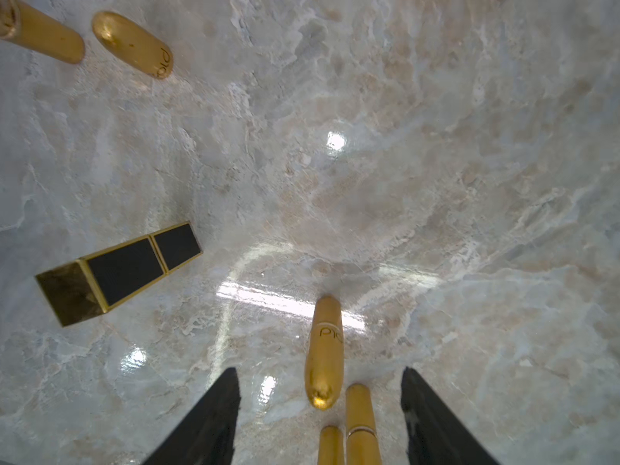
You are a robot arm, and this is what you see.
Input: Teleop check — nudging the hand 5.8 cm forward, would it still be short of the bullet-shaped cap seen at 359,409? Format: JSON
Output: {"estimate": false}
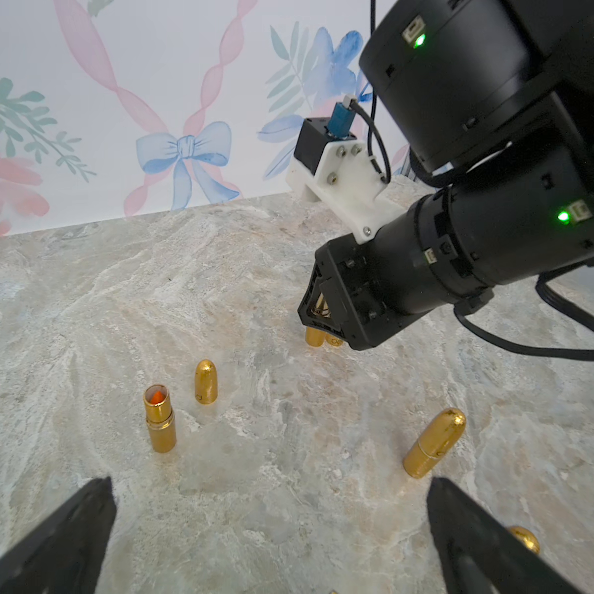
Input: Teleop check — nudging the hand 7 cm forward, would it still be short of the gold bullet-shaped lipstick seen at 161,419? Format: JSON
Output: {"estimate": true}
